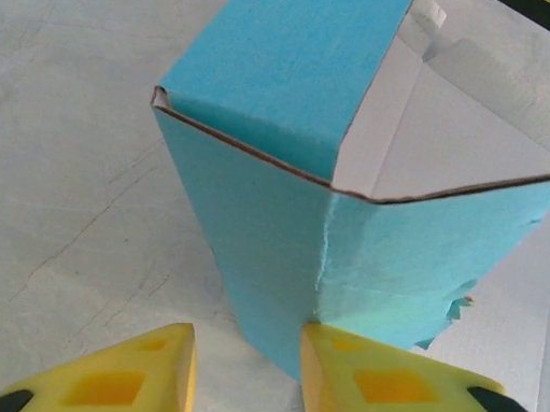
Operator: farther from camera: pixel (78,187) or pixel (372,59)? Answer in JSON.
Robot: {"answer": "pixel (78,187)"}
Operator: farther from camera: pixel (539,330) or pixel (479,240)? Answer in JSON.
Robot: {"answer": "pixel (539,330)"}
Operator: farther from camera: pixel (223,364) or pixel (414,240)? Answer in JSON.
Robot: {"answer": "pixel (223,364)"}
